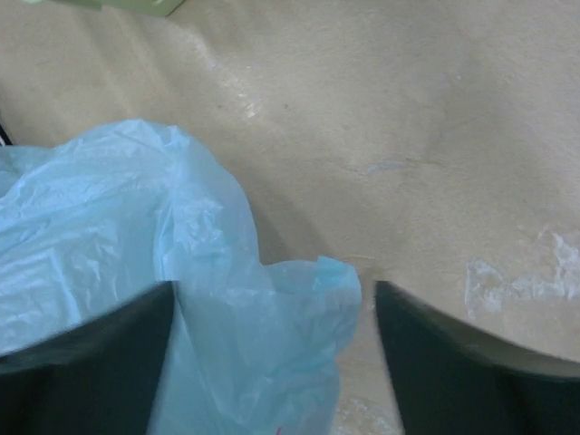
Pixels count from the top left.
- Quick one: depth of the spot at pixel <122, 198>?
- 17.1 centimetres.
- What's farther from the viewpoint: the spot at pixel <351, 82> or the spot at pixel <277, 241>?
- The spot at pixel <277, 241>.
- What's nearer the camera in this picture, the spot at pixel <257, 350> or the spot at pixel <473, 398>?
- The spot at pixel <473, 398>.
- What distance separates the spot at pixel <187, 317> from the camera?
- 13.9 centimetres.
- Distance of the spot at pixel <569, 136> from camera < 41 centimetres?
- Yes.
